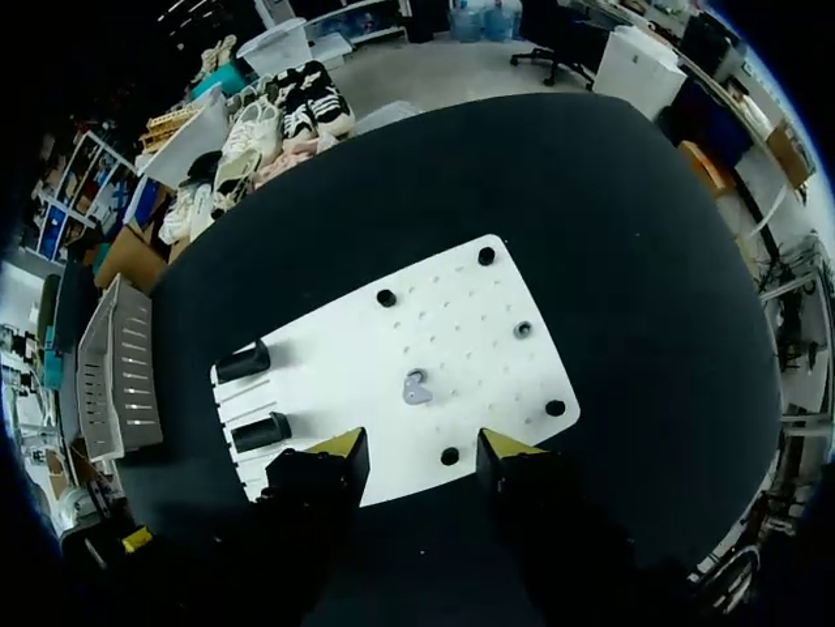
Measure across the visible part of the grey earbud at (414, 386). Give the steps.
Real size ≈ 2.1 cm
Endpoints: (410, 372), (420, 404)
Size in the image = sqrt((420 - 410)^2 + (404 - 372)^2) = 34 px
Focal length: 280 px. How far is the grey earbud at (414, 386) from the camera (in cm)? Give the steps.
Distance from the camera = focal length * real size / size in the image = 280 * 2.1 / 34 = 17.3 cm
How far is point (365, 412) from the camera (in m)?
0.191
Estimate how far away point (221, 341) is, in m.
0.230
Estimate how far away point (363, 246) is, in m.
0.227
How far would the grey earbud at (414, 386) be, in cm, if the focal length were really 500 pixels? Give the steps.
Distance from the camera = focal length * real size / size in the image = 500 * 2.1 / 34 = 30.9 cm
